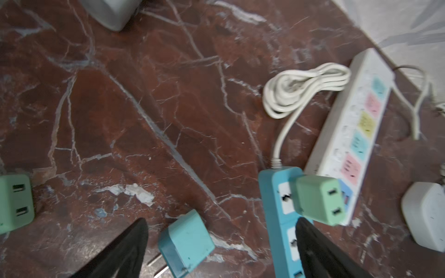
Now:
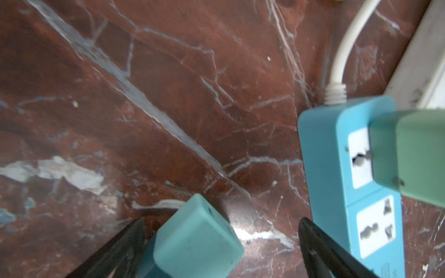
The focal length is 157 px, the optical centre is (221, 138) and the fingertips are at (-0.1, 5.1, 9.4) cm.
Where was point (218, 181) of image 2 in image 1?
[212, 206]
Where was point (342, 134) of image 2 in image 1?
[275, 183]
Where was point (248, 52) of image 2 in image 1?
[232, 139]
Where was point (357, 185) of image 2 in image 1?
[285, 212]
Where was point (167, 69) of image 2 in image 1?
[193, 145]
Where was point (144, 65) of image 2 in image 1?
[183, 142]
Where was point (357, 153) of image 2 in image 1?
[284, 194]
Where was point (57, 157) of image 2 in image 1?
[135, 184]
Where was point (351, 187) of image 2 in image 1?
[282, 213]
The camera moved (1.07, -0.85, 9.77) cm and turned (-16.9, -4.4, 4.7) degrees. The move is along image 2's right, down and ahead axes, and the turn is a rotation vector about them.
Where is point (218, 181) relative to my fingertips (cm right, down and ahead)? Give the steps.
Same point in image 1: (212, 206)
Lens distortion: small, but non-square pixels can throw off triangulation
Estimated depth: about 10.7 cm
Right of the camera: about -0.2 cm
Down from the camera: about 2.7 cm
From the fingertips = (right, down, depth) - fingertips = (-0.2, 2.7, 10.7) - (-0.1, 5.1, 9.4) = (-0.1, -2.4, 1.3) cm
Would closing now pinch that exact spot? no
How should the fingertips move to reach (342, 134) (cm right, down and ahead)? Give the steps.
Same point in image 1: (275, 183)
Lens distortion: small
With the camera's turn undone = (275, 183) rotated by (16.9, 4.4, -4.7) degrees = (288, 131)
Disparity in x = 288 - 342 = -54 px
Pixels from centre = 288 - 221 = 67 px
Depth = (focal length * move right - pixels from centre * move ahead) / disparity = (157 * 1.07 - 67 * 9.77) / (-54) = (167.99 - 654.59) / (-54) = -486.6 / (-54) = 9.0 cm
Right of the camera = (x - centre x) * depth / focal length = (342 - 221) * 9.0 / 157 = 6.9 cm
Down from the camera = (y - centre y) * depth / focal length = (134 - 138) * 9.0 / 157 = -0.2 cm
From the fingertips = (right, down, depth) - fingertips = (6.9, -0.2, 9.0) - (-0.1, 5.1, 9.4) = (7.0, -5.3, -0.4) cm
Would closing now pinch that exact spot? no
